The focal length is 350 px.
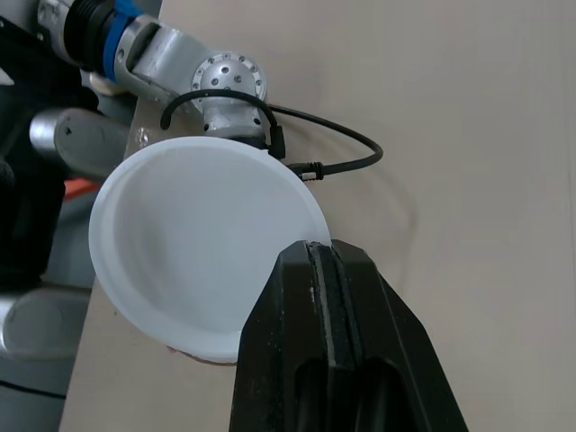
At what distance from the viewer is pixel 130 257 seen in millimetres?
109

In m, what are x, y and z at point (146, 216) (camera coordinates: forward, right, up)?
(0.109, -0.045, 0.000)

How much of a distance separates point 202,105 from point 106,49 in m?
0.083

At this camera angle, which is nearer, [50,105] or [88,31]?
[88,31]

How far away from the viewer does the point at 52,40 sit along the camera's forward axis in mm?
267

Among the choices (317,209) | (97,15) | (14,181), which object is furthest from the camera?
(14,181)

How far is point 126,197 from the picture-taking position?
10.4cm

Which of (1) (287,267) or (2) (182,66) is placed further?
(2) (182,66)

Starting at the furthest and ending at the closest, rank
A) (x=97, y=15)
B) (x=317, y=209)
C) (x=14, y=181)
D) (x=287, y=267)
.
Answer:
1. (x=14, y=181)
2. (x=97, y=15)
3. (x=317, y=209)
4. (x=287, y=267)

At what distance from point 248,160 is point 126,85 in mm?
222

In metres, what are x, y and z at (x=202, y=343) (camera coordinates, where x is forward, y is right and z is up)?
(0.111, -0.028, -0.040)

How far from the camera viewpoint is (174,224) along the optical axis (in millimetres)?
112

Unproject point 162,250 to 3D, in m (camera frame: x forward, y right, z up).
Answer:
(0.113, -0.041, -0.011)

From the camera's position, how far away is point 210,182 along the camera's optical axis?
0.353ft

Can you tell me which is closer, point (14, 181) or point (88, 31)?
point (88, 31)

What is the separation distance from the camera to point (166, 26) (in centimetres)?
25.9

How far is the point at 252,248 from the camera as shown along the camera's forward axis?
4.43 inches

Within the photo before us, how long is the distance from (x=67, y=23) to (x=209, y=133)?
0.426 ft

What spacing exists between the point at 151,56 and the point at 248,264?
0.211m

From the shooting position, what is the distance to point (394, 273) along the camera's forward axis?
272mm

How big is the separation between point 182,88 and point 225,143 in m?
0.183

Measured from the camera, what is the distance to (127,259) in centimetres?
10.8

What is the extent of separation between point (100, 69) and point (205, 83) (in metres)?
0.092
